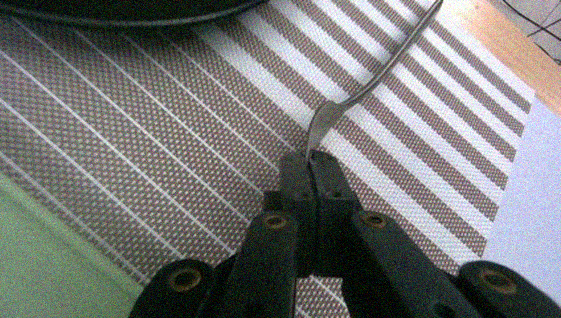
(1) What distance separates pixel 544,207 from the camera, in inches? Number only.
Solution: 6.6
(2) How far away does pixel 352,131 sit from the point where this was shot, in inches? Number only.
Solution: 5.6
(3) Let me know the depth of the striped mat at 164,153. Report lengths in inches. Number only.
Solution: 4.4
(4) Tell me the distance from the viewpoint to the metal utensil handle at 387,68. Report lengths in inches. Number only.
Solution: 6.2
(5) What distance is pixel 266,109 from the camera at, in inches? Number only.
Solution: 5.1
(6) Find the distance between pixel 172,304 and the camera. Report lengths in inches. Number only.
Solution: 2.0
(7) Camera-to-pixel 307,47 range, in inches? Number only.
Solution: 5.9
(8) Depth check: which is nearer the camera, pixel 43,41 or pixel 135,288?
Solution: pixel 135,288
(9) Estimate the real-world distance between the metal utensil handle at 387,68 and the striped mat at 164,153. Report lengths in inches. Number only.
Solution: 4.9
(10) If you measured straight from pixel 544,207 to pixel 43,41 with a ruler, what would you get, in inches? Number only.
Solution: 10.4
